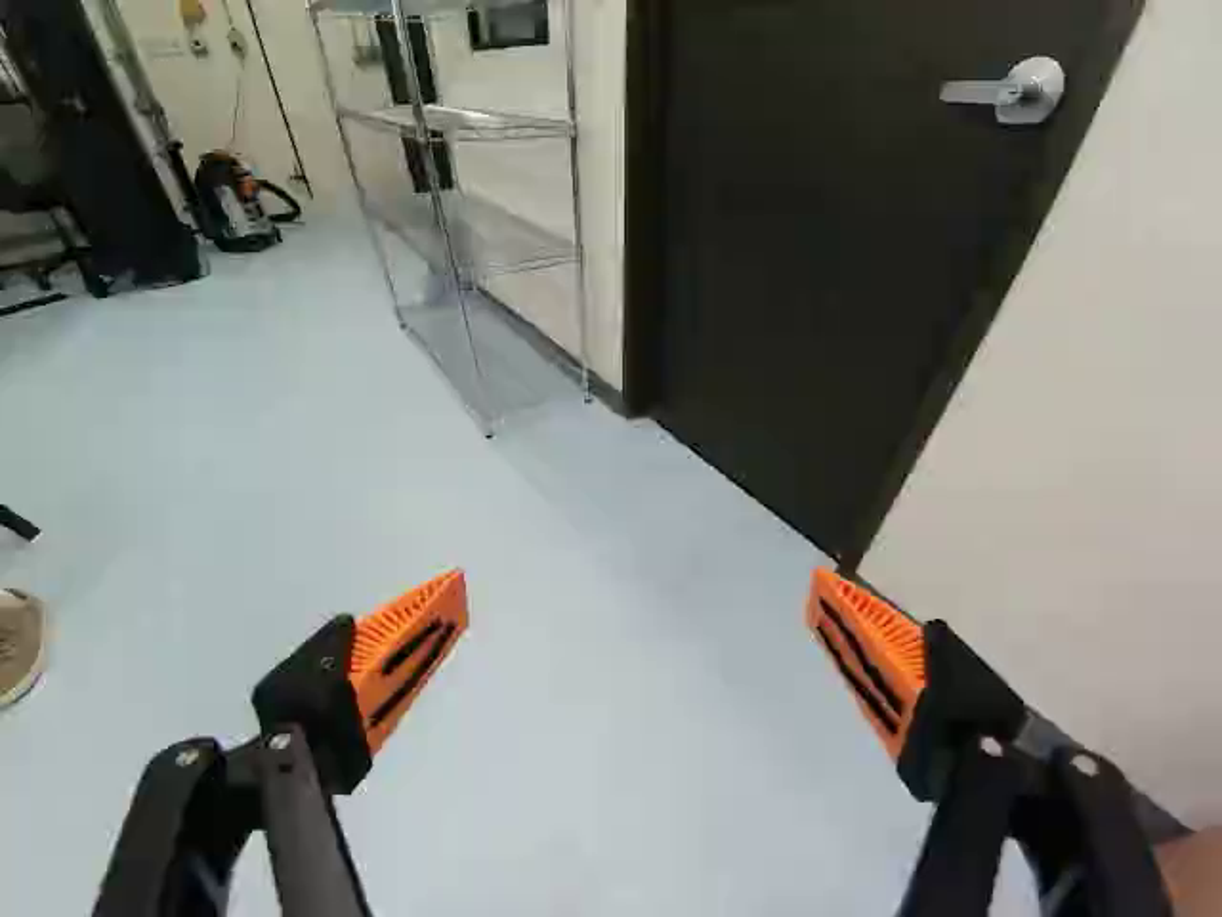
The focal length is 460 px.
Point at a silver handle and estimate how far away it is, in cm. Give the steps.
Pixel: (1028, 94)
Edges: (940, 90), (1062, 90)
Span in the image = 1062 - 940 = 122 px
Physical span ≈ 15.6 cm
Distance = focal length × physical span / span in the image = 460 × 15.6 / 122 = 58.8 cm
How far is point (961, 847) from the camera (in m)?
0.08
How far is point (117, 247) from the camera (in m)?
2.54
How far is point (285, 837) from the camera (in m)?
0.09
